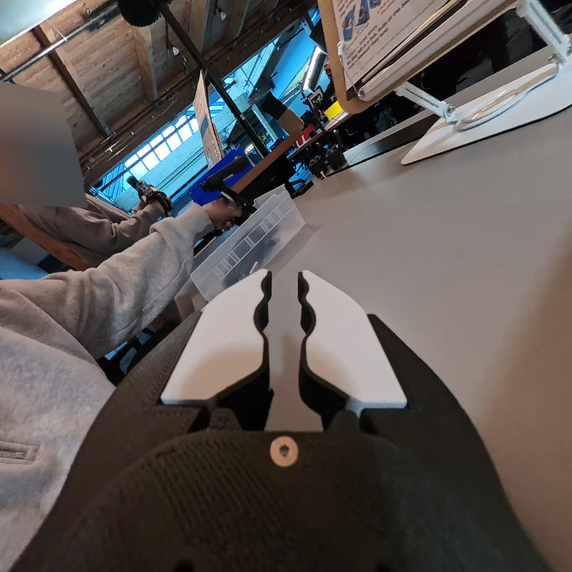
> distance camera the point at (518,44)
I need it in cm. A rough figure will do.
172 centimetres
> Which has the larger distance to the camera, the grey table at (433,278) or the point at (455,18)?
the point at (455,18)
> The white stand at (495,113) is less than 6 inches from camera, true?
nope
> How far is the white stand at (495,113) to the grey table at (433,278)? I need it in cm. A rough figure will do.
31 centimetres
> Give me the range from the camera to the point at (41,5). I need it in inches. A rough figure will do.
60 inches
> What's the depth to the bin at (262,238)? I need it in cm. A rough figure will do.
53 centimetres
